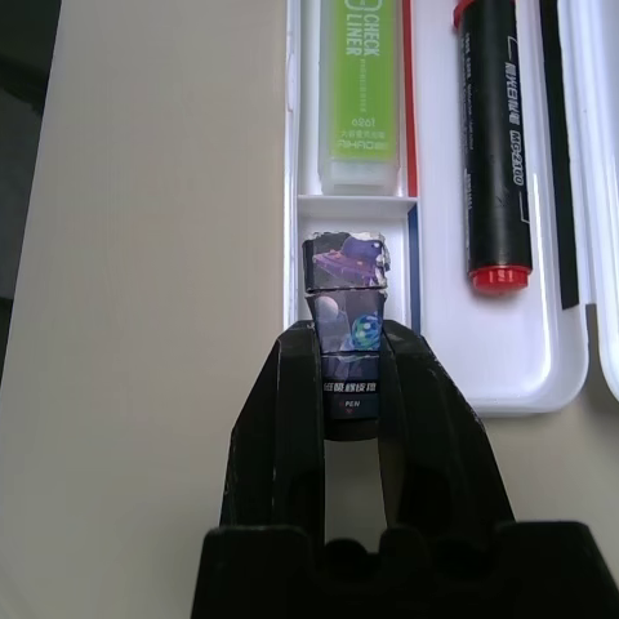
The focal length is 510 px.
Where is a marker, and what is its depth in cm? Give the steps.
Position in the image: (498, 218)
Edges: (463, 147), (524, 144)
Span in the image = sqrt((524 - 463)^2 + (147 - 144)^2) = 61 px
Physical span: about 1.8 cm
Depth = focal length * physical span / span in the image = 510 * 1.8 / 61 = 15.0 cm
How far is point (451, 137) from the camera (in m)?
0.17
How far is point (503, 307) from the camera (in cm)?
15.6
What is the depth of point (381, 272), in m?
0.11
